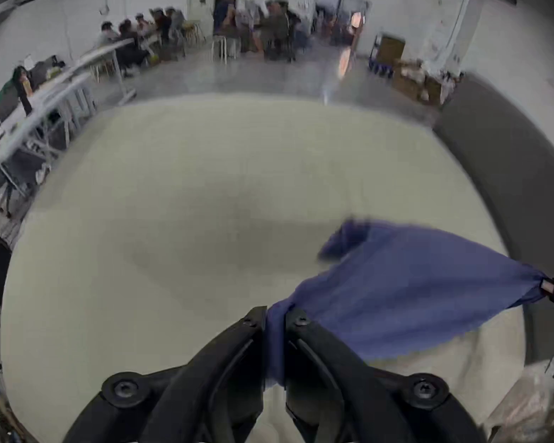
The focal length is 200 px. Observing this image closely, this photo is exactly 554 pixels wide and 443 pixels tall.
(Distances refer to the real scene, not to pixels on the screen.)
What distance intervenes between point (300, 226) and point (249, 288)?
17.4cm

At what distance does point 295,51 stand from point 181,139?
4.76 meters

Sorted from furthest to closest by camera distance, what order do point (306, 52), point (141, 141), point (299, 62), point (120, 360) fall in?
point (306, 52) > point (299, 62) > point (141, 141) > point (120, 360)

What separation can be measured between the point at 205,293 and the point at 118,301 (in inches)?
7.56

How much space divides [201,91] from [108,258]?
85.74 inches

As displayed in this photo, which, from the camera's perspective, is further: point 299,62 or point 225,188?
point 299,62

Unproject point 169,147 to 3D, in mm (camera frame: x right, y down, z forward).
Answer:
(-335, -233, 546)

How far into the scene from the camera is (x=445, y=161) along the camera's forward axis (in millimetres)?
747

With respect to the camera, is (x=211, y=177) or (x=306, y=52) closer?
(x=211, y=177)

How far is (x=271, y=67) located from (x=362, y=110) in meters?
2.58

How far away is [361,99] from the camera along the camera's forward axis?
89.08 inches

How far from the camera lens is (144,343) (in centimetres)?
27.1

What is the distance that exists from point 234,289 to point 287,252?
12.9 cm

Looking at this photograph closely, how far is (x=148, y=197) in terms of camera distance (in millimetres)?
438

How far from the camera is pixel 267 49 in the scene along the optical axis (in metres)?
2.76

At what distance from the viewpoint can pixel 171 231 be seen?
39.8 cm

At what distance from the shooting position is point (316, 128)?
2.246ft

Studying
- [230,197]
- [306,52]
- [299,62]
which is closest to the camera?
[230,197]

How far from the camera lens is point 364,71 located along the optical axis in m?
3.54

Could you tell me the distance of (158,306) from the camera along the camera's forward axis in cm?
31.2

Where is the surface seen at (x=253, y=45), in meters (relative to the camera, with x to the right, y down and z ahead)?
(-0.396, -3.063, 2.621)

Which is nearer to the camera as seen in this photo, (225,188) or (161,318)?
(161,318)

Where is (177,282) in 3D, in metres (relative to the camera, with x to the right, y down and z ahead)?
(-0.190, 0.116, 0.344)
